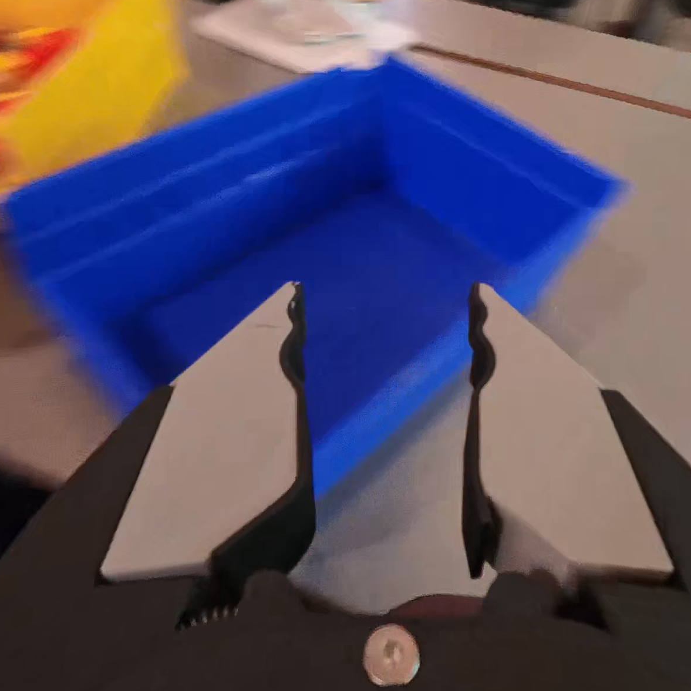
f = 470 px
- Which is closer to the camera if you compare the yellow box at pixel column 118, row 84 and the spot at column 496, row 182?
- the spot at column 496, row 182
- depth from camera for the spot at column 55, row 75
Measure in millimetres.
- 322 millimetres
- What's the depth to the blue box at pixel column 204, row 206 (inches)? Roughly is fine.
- 13 inches
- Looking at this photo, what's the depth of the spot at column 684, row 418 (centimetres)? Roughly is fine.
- 29 centimetres
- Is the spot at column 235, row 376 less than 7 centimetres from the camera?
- no
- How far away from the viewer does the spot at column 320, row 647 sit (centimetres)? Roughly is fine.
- 5 centimetres
